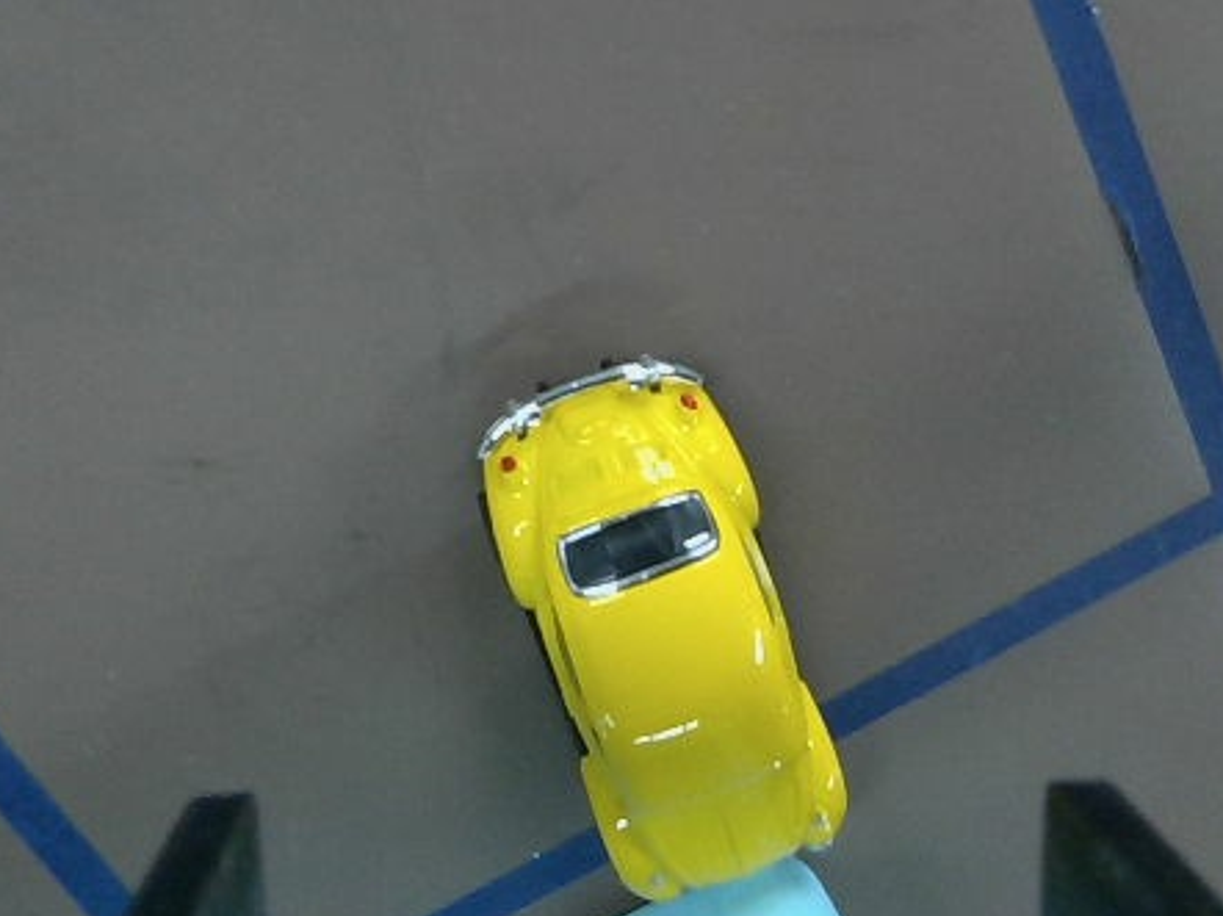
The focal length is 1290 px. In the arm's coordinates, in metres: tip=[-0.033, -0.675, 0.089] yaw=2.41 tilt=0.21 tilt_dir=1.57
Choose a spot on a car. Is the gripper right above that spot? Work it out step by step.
Car: pixel (618, 502)
Where the gripper would land: (575, 624)
Offset right in the image ≈ 0.009 m
Offset up in the image ≈ 0.019 m
Image right, in the arm's axes = (cos(yaw), sin(yaw)) = (cos(2.41), sin(2.41)) = (-0.744, 0.668)
Image up, in the arm's axes = (-sin(yaw), cos(yaw)) = (-0.668, -0.744)
Move = offset right × image right + offset up × image up = 0.009 × (-0.744, 0.668) + 0.019 × (-0.668, -0.744) = (-0.019, -0.008) m
New position = tip + move = (-0.033, -0.675) + (-0.019, -0.008) = (-0.052, -0.683) m
Length of the move = √((-0.019)² + (-0.008)²) = 0.021 m
Lined up (within 0.02 m)? 0.021 ≥ 0.02, so no
